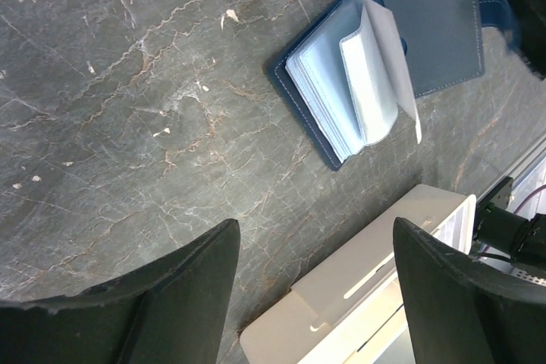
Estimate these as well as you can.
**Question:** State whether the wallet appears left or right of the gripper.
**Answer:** right

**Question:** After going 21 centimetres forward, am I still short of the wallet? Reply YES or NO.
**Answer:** NO

